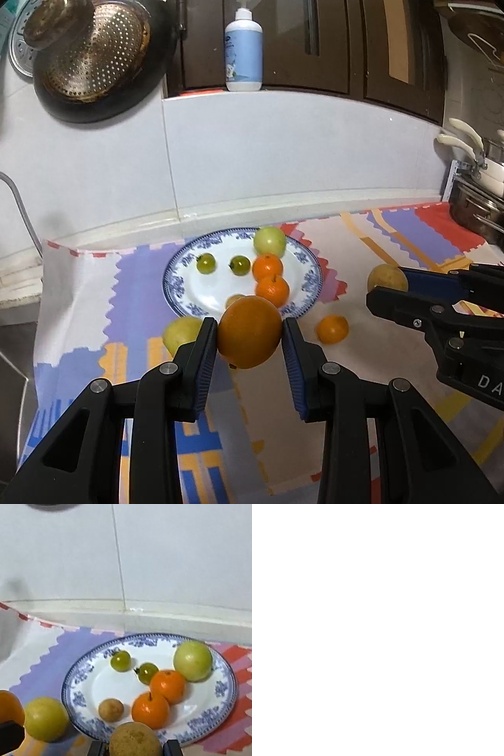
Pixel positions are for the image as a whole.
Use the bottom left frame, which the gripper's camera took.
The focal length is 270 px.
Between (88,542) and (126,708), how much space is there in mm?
264

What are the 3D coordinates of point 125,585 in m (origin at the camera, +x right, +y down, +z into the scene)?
(-0.002, -0.073, 0.424)

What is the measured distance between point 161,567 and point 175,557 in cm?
2.8

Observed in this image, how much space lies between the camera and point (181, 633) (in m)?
0.408

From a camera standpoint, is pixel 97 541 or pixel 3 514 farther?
pixel 3 514

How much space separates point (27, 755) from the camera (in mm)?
251

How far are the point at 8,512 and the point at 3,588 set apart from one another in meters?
0.170

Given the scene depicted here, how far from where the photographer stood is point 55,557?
0.446 metres

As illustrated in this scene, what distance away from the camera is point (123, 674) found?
0.355 metres

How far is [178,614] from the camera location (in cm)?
40.8

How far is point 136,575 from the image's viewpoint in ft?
1.338

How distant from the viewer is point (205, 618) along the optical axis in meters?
0.389

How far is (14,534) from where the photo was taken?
0.450 metres

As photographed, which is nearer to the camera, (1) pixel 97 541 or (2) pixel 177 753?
(2) pixel 177 753

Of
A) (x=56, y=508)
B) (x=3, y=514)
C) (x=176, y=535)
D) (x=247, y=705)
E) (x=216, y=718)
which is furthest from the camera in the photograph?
(x=3, y=514)

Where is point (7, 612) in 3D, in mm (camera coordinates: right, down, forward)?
(-214, -38, 451)

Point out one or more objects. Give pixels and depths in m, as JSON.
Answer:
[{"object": "green apple", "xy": [192, 661], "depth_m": 0.308}, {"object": "plate", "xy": [223, 697], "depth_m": 0.281}, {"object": "brownish-yellow round fruit", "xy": [135, 753], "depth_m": 0.099}, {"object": "yellow-green fruit", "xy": [45, 718], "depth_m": 0.250}, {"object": "small brown fruit", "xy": [110, 709], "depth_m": 0.272}]

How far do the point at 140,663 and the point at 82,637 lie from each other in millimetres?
131
